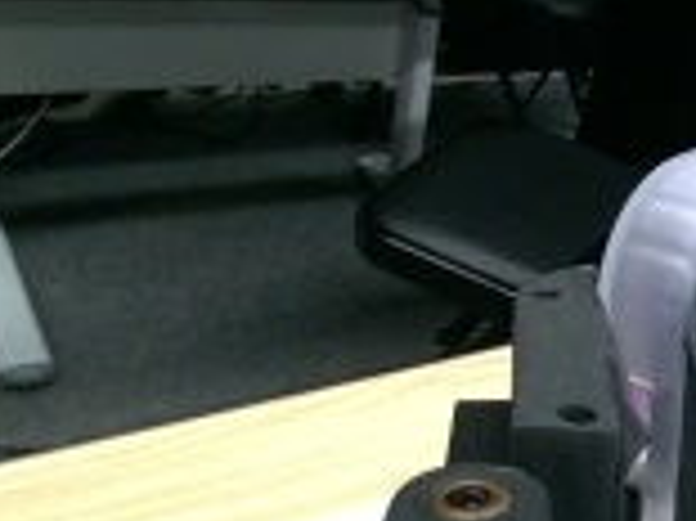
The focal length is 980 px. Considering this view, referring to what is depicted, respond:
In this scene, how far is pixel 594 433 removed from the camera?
0.078 metres

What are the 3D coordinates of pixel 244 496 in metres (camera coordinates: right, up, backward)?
(-0.044, -0.105, -0.447)

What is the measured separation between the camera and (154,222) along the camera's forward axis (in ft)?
6.134

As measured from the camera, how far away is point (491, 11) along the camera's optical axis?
2.292m

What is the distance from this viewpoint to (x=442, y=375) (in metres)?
0.535

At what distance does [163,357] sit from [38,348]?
16.8cm

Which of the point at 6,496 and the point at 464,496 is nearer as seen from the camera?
the point at 464,496

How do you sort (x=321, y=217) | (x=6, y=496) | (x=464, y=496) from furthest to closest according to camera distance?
(x=321, y=217) > (x=6, y=496) > (x=464, y=496)

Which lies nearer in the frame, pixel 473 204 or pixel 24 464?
pixel 24 464

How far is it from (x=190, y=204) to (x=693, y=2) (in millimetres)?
988

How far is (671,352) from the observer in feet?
0.317

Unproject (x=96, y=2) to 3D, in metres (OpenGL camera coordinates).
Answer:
(-0.362, 0.384, -1.635)

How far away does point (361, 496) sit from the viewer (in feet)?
1.478

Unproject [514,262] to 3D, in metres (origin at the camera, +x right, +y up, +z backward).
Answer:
(0.174, -0.002, -1.015)

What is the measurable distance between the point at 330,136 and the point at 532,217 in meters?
1.187

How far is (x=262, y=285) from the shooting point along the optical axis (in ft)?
5.683

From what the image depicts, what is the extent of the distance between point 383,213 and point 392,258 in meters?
0.055

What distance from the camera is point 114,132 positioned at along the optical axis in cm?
215.1

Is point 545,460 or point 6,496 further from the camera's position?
point 6,496

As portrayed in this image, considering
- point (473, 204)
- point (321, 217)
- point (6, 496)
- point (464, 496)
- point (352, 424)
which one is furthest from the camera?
point (321, 217)

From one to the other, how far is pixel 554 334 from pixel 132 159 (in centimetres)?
202.2

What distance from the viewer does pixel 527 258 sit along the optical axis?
3.367 feet

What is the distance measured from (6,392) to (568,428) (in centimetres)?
146.8
